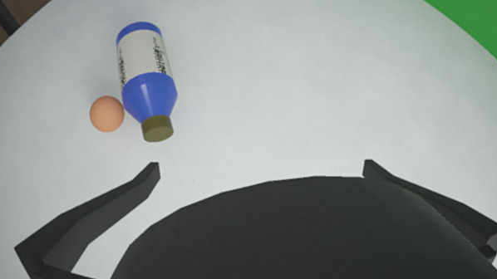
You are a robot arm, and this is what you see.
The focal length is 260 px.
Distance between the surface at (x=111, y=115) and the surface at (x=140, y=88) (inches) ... 1.9
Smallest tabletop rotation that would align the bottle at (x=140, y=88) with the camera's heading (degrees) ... 25
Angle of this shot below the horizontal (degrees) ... 69
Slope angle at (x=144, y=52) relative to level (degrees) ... 17
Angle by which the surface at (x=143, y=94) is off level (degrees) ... 32
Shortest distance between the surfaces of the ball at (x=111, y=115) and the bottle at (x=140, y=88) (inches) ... 0.2
